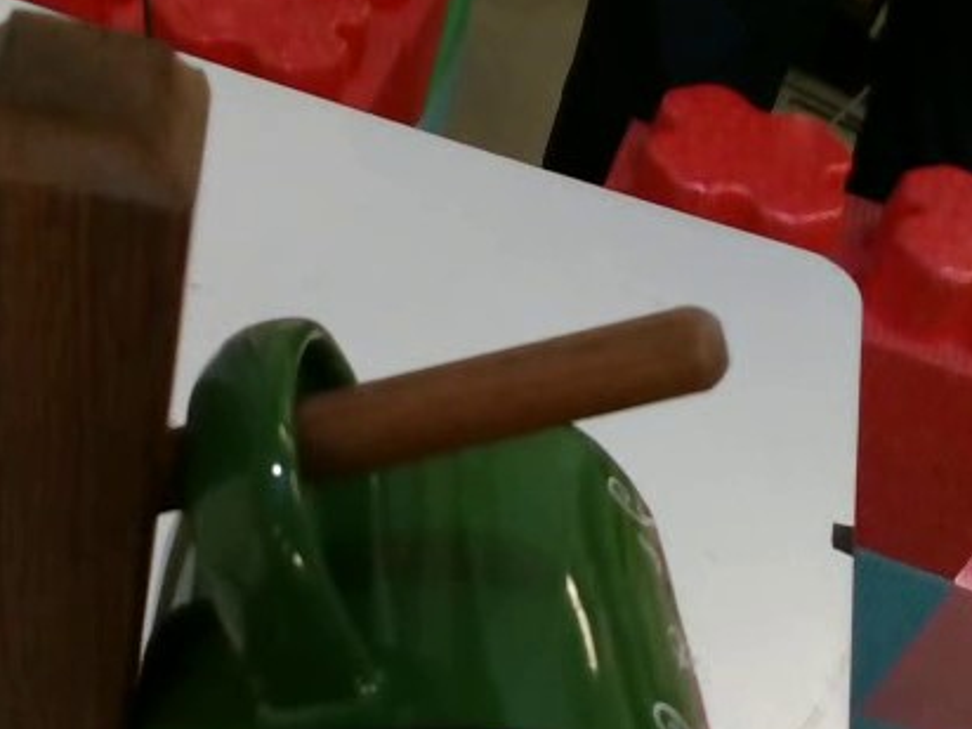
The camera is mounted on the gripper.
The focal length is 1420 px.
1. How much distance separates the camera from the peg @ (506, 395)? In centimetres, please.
14.6 centimetres
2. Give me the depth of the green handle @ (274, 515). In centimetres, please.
14.6 centimetres
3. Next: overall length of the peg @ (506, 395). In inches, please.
1.8 inches
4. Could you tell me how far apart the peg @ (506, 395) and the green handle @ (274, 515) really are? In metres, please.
0.027 metres
